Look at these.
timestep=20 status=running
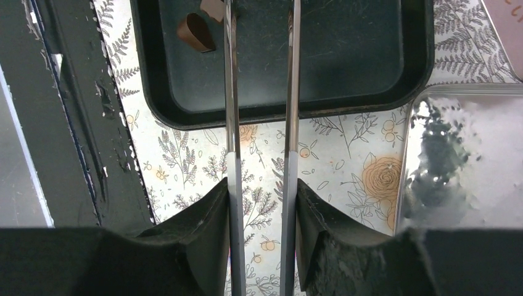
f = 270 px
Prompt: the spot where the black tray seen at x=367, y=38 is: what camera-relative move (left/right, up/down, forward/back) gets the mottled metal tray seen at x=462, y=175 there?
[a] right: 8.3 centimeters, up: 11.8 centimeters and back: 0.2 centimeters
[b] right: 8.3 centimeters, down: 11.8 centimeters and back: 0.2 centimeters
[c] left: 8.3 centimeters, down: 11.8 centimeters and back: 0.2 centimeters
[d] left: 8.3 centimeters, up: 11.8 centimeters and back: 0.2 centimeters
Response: d

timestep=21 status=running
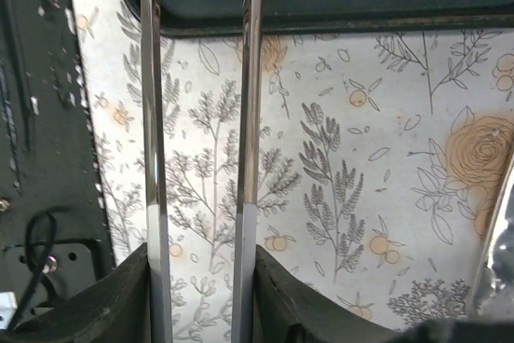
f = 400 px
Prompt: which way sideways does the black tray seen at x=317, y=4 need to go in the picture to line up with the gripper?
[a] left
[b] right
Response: a

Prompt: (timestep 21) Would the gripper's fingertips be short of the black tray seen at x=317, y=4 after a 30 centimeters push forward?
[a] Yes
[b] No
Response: b

